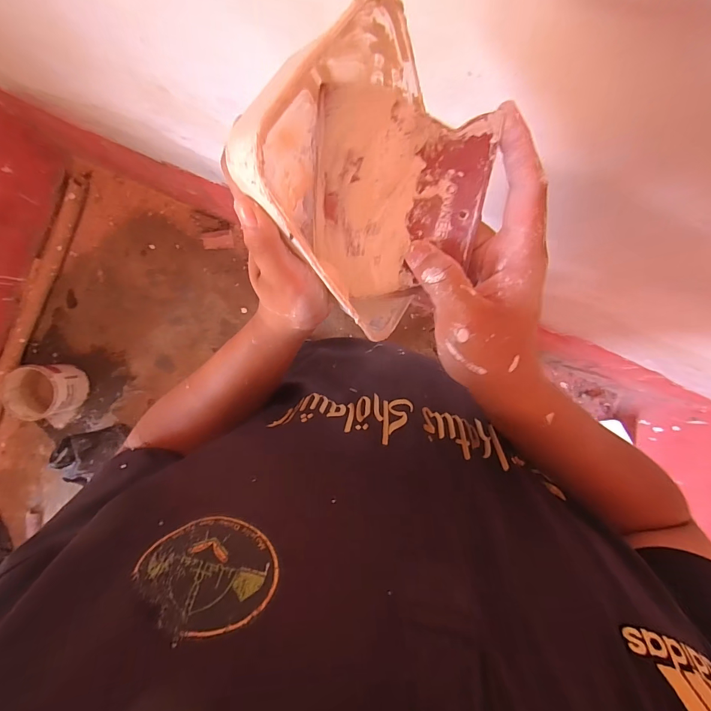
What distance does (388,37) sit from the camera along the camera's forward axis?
7.51 inches

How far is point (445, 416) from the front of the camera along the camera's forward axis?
30.1 centimetres

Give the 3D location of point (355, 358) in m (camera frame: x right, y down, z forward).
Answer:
(0.000, 0.003, 0.390)

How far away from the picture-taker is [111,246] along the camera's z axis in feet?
4.472

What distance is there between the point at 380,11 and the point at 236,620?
11.12 inches

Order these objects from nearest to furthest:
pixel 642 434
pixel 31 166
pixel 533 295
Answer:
pixel 533 295
pixel 31 166
pixel 642 434

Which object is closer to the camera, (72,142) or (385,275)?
(385,275)

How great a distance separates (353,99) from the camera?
0.706 feet

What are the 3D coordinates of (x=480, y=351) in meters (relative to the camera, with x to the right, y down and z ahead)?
(0.072, -0.003, 0.219)

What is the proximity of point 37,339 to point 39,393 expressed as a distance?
0.217 metres

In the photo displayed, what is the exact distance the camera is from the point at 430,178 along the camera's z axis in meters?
0.224

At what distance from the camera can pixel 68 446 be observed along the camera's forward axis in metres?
1.189

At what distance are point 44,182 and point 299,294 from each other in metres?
1.562

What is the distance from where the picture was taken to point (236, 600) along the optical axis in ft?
0.517

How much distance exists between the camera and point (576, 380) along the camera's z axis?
1558 millimetres

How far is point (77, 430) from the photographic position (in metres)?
1.378

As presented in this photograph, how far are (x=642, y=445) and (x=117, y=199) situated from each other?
2086 mm

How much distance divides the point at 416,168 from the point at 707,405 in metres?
1.443

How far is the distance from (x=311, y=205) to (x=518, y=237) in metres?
0.129

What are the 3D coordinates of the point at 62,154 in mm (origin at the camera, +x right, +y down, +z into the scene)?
(-1029, -702, 1282)

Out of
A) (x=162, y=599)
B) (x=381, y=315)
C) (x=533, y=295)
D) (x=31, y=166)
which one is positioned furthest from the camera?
(x=31, y=166)

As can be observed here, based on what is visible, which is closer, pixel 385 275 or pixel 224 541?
pixel 224 541

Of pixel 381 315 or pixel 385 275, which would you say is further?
pixel 381 315
